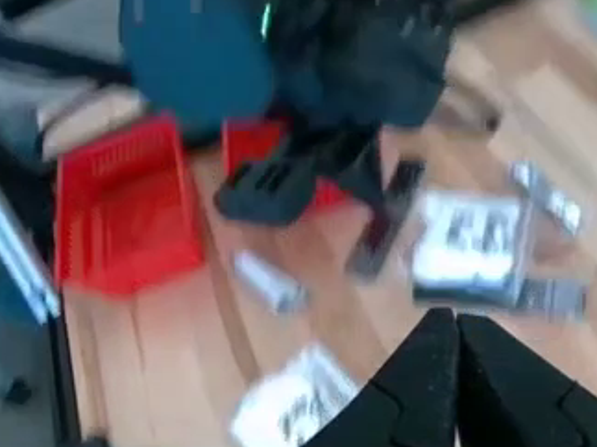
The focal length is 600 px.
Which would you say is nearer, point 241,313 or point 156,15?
point 156,15

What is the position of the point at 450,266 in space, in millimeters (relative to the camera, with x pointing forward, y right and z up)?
(432, 112, -32)

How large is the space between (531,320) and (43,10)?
2.527 ft

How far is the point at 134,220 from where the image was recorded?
1.904ft

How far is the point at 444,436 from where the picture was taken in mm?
60

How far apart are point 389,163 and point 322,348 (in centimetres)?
18.3

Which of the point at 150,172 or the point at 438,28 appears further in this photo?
the point at 150,172

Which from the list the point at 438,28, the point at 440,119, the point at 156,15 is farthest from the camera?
the point at 440,119

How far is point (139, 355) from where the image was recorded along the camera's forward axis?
0.504 m

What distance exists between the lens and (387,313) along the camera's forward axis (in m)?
0.452

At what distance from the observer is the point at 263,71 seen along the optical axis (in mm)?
243

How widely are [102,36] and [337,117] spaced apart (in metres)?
0.656

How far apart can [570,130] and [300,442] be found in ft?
1.117

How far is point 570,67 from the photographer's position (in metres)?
0.534

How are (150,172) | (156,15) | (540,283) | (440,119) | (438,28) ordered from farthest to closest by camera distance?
1. (150,172)
2. (440,119)
3. (540,283)
4. (438,28)
5. (156,15)

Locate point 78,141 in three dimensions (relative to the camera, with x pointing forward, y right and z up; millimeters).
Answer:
(677, -228, 86)

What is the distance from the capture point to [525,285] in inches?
16.70

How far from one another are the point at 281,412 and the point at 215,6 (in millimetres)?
278

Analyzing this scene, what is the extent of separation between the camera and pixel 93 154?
588 millimetres

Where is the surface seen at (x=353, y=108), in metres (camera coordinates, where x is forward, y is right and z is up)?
(0.326, 0.031, 0.063)

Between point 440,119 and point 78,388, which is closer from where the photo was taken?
point 78,388

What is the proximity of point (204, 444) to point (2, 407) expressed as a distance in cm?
133.9

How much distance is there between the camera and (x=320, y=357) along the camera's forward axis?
438 mm
